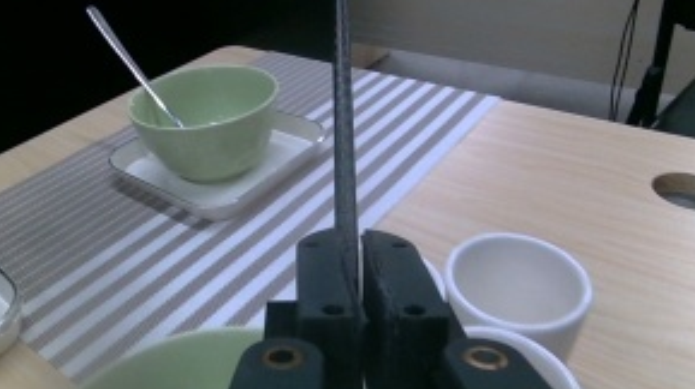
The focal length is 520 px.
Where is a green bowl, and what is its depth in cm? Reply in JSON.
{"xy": [217, 94], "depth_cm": 46.9}
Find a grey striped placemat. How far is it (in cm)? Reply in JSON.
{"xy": [133, 272], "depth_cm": 36.1}
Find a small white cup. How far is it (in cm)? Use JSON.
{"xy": [515, 279], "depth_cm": 26.4}
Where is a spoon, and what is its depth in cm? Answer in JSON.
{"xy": [164, 109], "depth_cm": 44.0}
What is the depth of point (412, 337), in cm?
7.5
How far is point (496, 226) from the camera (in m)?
0.369
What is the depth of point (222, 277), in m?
0.351
